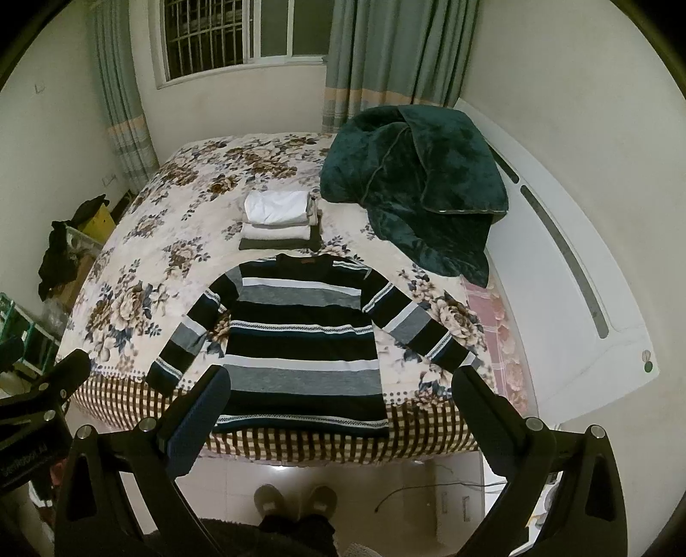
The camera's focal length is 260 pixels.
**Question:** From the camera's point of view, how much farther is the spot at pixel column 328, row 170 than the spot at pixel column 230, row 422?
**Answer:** about 436 millimeters

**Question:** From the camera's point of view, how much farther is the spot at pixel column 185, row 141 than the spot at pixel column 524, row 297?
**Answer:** about 730 millimeters

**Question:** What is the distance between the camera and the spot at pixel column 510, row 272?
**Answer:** about 884 millimeters

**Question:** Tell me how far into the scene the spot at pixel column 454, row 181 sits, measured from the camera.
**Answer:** about 874 millimeters

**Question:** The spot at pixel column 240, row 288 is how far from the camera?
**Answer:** about 788 millimeters

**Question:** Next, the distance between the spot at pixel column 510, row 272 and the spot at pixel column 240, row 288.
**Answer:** about 985 millimeters

